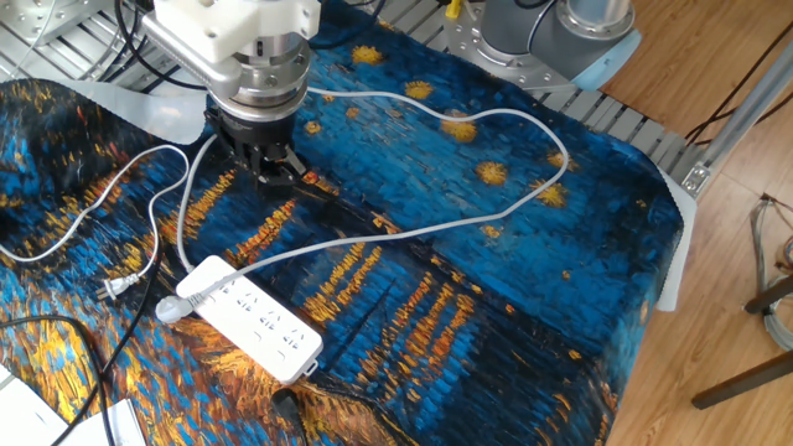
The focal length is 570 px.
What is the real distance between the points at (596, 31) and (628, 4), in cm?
5.4
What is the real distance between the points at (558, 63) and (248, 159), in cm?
54.0
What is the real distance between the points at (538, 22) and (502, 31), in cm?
7.6
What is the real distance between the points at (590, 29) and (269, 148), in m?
0.522
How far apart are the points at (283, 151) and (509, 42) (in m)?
0.560
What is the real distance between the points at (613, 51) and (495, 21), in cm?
21.0
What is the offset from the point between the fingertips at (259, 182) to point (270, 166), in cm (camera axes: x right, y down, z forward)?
2.3, -1.4, -4.8
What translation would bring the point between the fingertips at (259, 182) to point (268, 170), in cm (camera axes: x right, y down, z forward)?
2.2, -1.0, -5.1
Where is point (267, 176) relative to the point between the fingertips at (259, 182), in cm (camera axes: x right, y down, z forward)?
2.1, -0.3, -5.4
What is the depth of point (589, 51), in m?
0.853
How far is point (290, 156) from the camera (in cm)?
57.5
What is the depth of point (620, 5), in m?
0.784
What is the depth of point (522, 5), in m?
0.904
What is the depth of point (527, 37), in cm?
92.3
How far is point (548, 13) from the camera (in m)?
0.888
